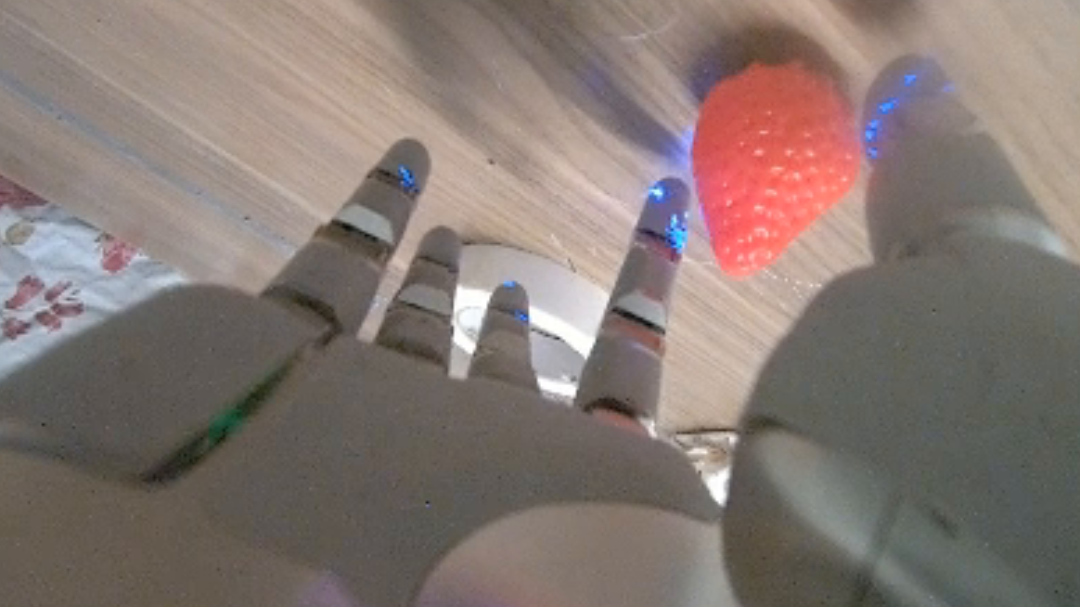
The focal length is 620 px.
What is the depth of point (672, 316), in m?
0.291
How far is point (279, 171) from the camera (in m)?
0.321
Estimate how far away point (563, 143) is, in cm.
21.6
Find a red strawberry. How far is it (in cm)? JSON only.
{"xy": [777, 146], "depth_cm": 13.7}
